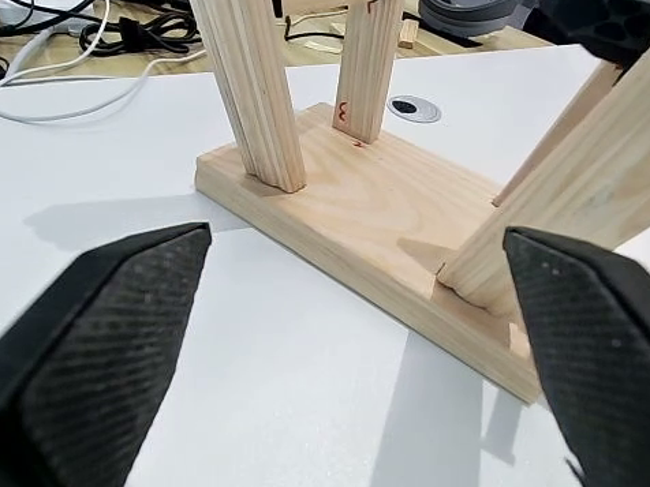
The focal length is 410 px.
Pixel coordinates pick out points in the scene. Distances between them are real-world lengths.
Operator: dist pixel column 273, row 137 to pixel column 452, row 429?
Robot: about 17.6 cm
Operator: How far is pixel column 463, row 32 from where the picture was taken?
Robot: about 65.4 cm
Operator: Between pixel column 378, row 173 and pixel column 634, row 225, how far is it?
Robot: about 17.0 cm
